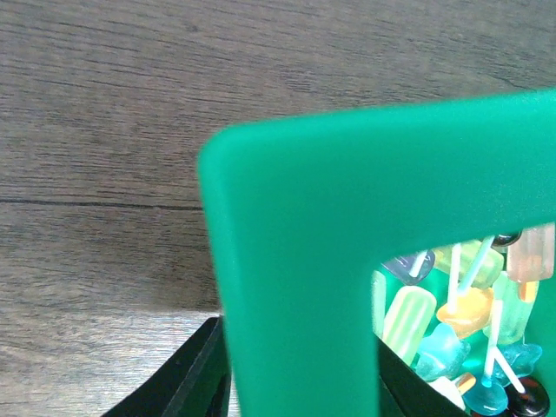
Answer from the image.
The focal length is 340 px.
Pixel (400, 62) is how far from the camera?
Around 102 mm.
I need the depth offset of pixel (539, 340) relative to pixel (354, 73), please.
Around 26 mm deeper.
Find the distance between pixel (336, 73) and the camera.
Estimated at 98 mm.
